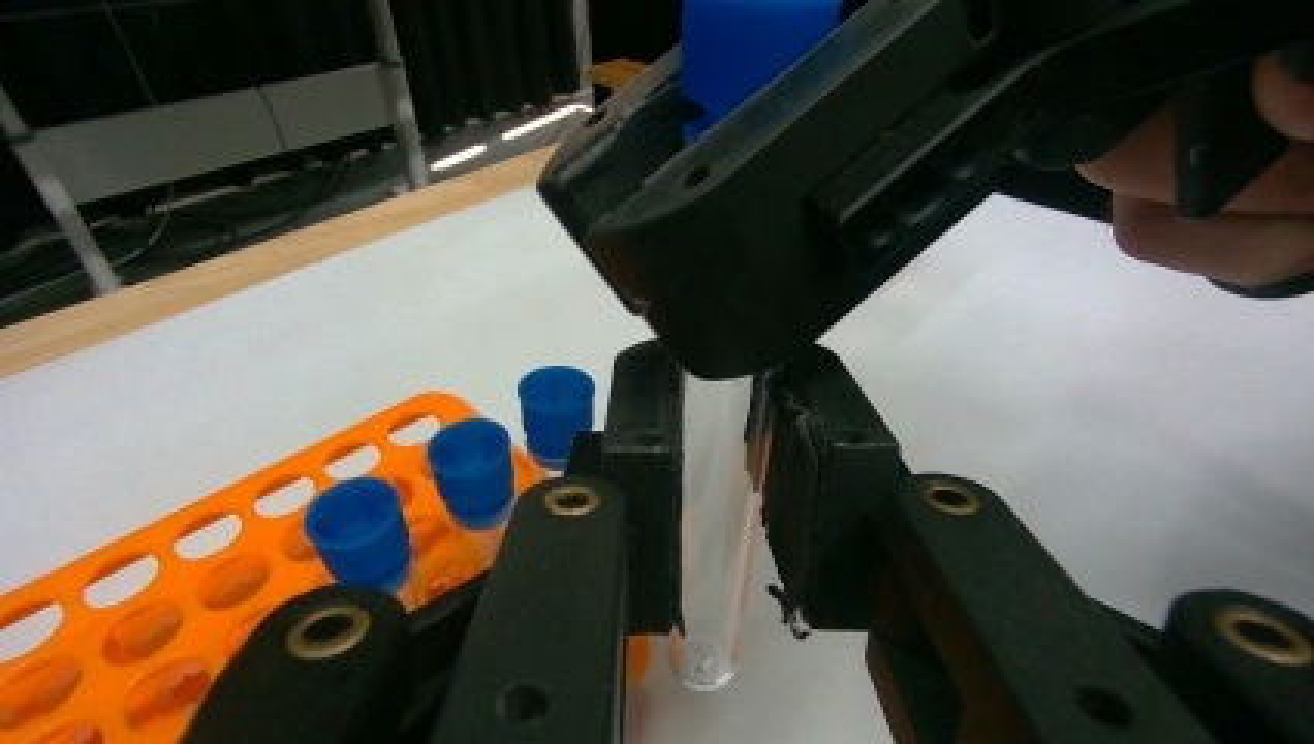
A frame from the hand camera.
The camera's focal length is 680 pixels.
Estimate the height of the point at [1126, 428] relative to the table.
Its height is 0.000 meters.
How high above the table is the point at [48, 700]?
Its height is 0.047 meters.
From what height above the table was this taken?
It's 0.212 meters up.
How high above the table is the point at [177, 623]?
It's 0.047 meters up.
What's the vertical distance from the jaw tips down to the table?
I'd estimate 0.135 meters.
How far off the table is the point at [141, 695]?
Its height is 0.048 meters.
